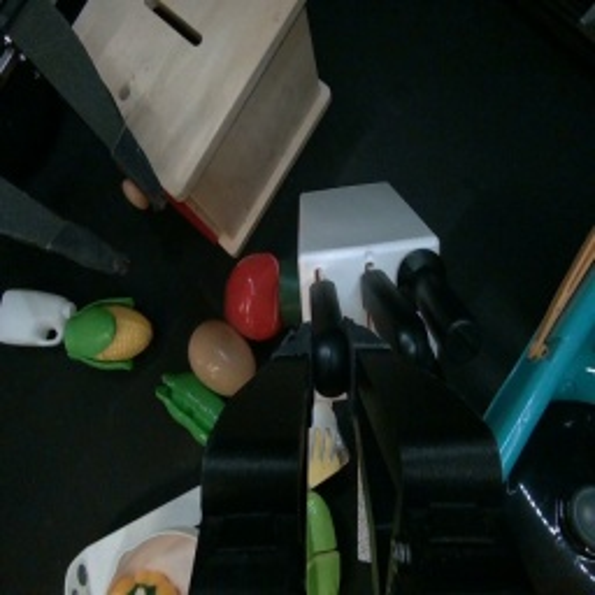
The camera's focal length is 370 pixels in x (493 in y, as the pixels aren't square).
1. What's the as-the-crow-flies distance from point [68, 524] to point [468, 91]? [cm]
Close to 51.9 centimeters.
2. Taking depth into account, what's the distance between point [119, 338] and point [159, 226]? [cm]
Estimated: 10.7 centimeters.
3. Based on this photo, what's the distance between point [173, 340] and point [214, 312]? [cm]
Roughly 5.0 centimeters in a straight line.
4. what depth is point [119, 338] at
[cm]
Its depth is about 35.2 centimeters.
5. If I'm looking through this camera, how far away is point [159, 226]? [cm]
I'd say 40.9 centimeters.
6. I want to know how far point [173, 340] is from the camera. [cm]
The camera is 38.1 centimeters from point [173, 340].
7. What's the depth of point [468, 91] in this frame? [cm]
36.2 centimeters or so.
